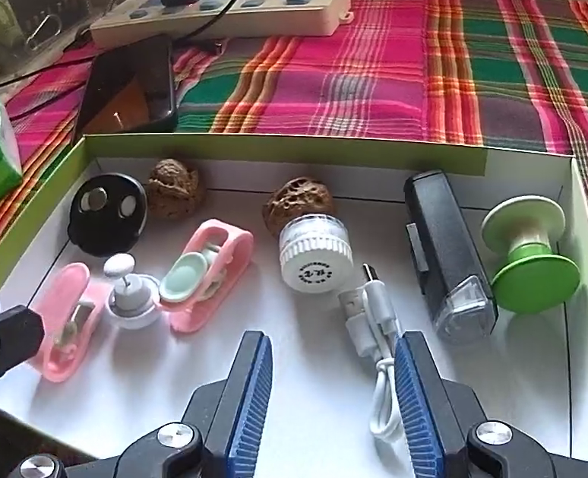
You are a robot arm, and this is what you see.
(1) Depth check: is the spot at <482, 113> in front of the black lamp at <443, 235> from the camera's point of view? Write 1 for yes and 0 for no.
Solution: 0
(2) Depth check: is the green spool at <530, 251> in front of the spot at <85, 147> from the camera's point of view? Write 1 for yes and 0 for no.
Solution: 1
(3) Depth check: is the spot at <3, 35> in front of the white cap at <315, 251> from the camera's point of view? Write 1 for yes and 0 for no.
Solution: 0
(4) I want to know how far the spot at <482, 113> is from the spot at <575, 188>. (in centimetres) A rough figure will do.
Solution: 11
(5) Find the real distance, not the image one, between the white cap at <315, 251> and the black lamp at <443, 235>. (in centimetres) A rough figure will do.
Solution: 5
